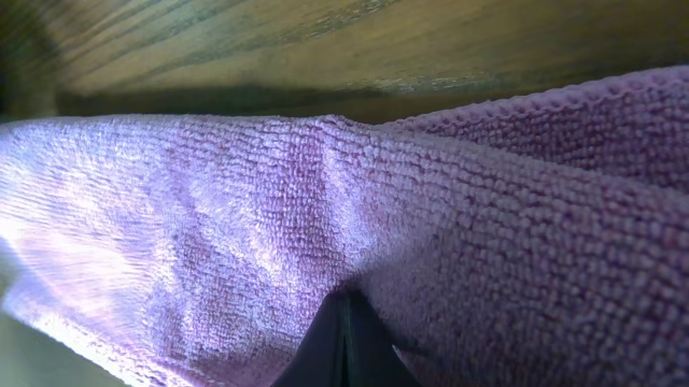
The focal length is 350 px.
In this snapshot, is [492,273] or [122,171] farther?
[122,171]

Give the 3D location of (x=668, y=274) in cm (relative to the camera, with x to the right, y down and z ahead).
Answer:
(4.9, 1.2, 5.1)

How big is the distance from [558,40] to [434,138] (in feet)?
0.093

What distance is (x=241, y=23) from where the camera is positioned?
0.351ft

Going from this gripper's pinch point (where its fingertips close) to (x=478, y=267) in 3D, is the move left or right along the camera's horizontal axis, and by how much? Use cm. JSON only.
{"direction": "right", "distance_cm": 2.6}

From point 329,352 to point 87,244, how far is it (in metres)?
0.138

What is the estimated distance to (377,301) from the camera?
0.265 feet

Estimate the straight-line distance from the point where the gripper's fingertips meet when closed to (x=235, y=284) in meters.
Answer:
0.035

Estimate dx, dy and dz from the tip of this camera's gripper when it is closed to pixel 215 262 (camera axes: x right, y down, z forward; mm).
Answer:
(-39, -12, 16)

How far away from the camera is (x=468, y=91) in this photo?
0.244 ft

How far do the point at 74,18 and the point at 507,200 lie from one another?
20.5 centimetres

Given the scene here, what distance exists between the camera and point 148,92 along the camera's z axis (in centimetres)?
13.9

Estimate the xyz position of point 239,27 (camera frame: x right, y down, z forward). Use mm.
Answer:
(-32, -51, 108)

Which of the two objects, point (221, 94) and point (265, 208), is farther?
point (221, 94)

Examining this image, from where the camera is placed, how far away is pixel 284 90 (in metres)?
0.101

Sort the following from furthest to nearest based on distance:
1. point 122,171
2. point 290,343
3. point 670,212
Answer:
point 122,171 → point 290,343 → point 670,212

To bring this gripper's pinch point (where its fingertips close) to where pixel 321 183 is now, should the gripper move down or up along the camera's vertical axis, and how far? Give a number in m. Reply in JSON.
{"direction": "up", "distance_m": 0.037}

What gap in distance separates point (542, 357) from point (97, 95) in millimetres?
196

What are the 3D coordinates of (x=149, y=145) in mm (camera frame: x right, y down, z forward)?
(-63, -15, 114)

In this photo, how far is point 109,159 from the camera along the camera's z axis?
12.5 centimetres

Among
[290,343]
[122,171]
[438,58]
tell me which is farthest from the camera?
[122,171]

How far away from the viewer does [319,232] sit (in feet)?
0.284

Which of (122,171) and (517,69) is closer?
(517,69)

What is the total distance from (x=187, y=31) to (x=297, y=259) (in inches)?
3.56

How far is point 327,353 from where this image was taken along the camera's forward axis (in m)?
0.063

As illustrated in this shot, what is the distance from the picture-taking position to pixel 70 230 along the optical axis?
0.152 metres
